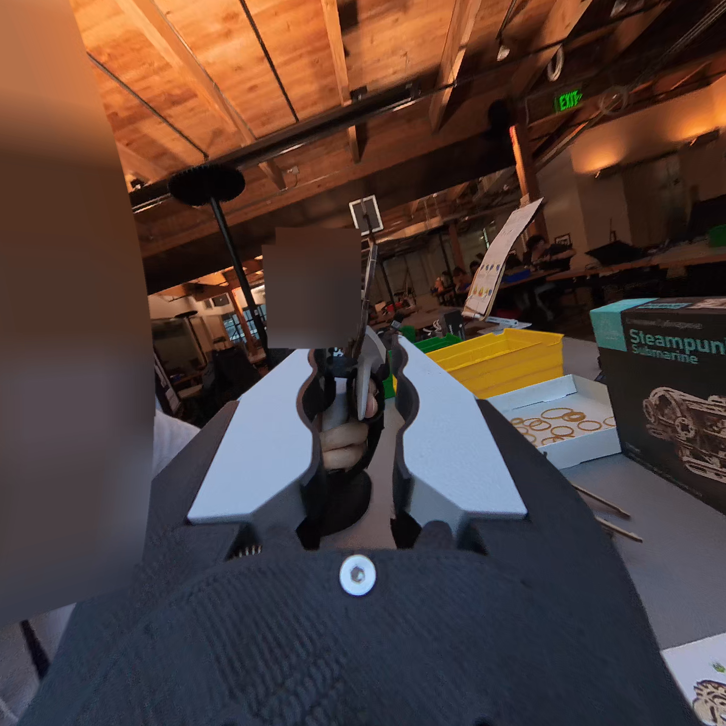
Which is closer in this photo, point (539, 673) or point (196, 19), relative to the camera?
point (539, 673)

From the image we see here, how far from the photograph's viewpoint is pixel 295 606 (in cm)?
4.7

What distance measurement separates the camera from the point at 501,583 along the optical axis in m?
0.049

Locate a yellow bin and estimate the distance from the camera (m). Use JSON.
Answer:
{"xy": [506, 361], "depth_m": 0.515}

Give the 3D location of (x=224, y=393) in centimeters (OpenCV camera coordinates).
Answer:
(-115.1, 25.3, 253.0)

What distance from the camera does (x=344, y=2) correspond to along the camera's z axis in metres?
2.583

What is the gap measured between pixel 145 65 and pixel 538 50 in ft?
12.678

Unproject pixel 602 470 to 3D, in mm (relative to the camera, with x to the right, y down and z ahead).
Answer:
(263, 118, 334)

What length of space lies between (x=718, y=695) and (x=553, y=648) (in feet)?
0.776

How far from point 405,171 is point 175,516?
564.2 centimetres

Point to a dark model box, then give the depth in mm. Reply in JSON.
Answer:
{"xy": [667, 393], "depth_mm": 257}

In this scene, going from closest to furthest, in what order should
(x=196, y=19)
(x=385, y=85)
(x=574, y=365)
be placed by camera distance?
(x=574, y=365), (x=196, y=19), (x=385, y=85)

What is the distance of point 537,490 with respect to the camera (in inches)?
2.65

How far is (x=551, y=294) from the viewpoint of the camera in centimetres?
417.9

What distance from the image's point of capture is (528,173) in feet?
15.091

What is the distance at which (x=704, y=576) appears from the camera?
21.0 cm

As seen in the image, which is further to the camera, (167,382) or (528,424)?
(167,382)

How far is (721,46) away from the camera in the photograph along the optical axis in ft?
12.795

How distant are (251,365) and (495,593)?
5.072ft
